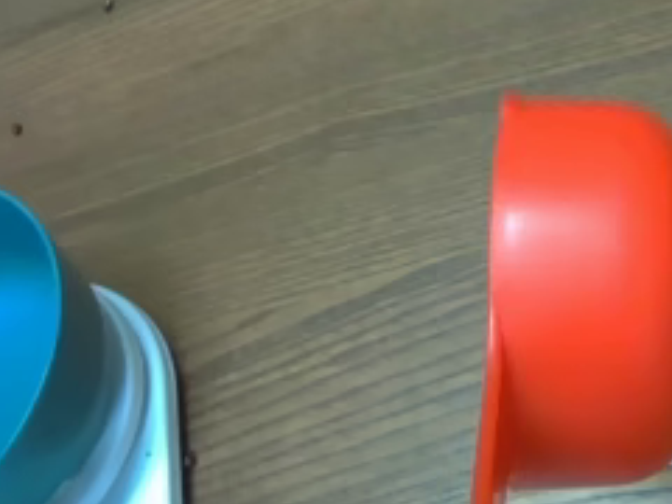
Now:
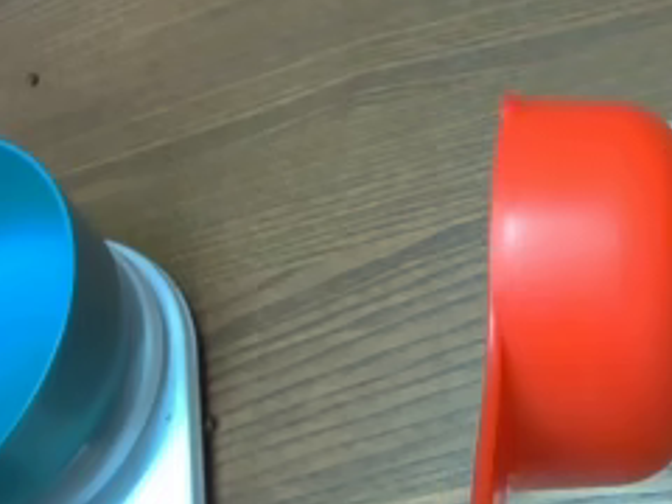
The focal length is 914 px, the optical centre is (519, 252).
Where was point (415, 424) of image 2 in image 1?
[389, 456]
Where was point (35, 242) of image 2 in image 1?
[21, 283]
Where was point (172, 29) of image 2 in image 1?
[154, 81]
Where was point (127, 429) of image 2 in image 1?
[107, 466]
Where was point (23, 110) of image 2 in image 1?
[7, 159]
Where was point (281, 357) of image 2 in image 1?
[259, 394]
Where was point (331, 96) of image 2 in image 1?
[308, 144]
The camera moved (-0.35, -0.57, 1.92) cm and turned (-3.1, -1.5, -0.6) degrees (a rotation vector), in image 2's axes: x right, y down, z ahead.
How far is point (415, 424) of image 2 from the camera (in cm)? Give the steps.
In image 1: (389, 456)
Lens distortion: small
Corrected for the turn = (389, 456) rotated by (3.1, 1.5, 0.6) degrees = (413, 403)
Shift in y = 403 - 424 = -21 px
Pixels from centre = 403 - 252 = 151 px
Depth = (focal length * move down - pixels from centre * move ahead) / shift = (914 * (-0.57) - 151 * 1.92) / (-21) = (-520.98 - 289.92) / (-21) = -810.9 / (-21) = 38.6 cm
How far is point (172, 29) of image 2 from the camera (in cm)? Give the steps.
In image 1: (154, 81)
Lens distortion: small
Corrected for the turn = (154, 81) rotated by (3.1, 1.5, 0.6) degrees = (179, 28)
Shift in x = 179 - 172 = 7 px, too small to triangulate
Depth: about 51.9 cm
